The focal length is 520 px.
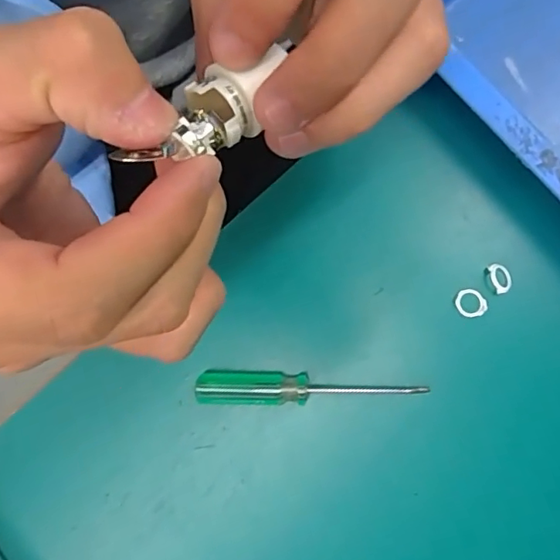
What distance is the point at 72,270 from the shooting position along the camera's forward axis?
10.9 cm

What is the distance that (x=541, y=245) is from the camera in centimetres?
28.5

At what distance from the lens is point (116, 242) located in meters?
0.112

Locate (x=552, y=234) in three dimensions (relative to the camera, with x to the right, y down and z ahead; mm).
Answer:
(148, -27, 268)

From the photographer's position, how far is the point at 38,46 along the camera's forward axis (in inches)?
4.33

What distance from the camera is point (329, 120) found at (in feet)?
0.427

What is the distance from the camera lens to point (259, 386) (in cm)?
27.9

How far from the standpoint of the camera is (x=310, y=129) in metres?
0.134

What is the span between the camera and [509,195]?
28.1 cm

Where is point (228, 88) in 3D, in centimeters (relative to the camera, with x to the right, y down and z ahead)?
(-1.2, -4.9, 12.8)

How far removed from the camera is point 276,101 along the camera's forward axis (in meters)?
0.122
